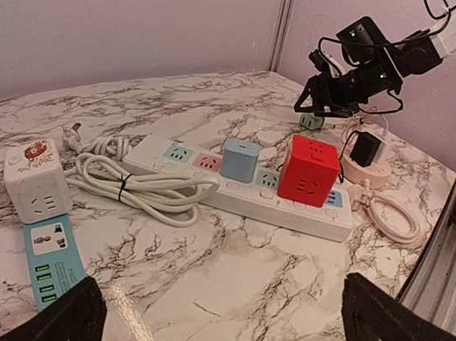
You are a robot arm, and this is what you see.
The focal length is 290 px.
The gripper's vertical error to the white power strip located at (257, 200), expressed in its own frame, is 4 inches down.
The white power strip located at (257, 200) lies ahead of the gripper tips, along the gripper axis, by 8 inches.
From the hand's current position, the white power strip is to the right.
